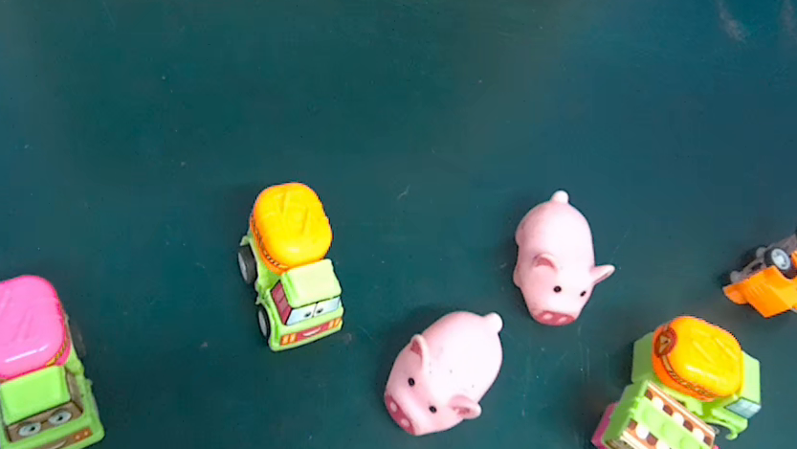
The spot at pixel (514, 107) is 0.0 inches above the table.
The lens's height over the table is 9.4 inches.
